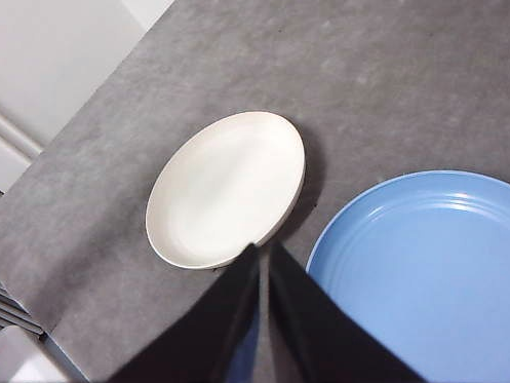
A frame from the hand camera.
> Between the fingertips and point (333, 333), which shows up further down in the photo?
In the photo, point (333, 333) appears further down.
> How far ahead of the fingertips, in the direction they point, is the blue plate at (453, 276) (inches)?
About 7.4 in, forward only.
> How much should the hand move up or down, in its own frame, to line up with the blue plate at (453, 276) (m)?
The TCP, moving up or down in the end effector's frame to center on the blue plate at (453, 276), needs to go 0.148 m down.
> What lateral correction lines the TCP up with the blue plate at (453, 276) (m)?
0.145 m right to line up with the blue plate at (453, 276).
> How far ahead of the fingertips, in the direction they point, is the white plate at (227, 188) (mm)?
That'd be 367 mm.
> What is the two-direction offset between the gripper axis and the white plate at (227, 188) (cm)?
Aligning the claw with the white plate at (227, 188) in the tool frame takes 3.9 cm left and 16.2 cm down.
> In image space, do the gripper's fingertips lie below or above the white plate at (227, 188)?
In the picture, the gripper's fingertips are below the white plate at (227, 188).
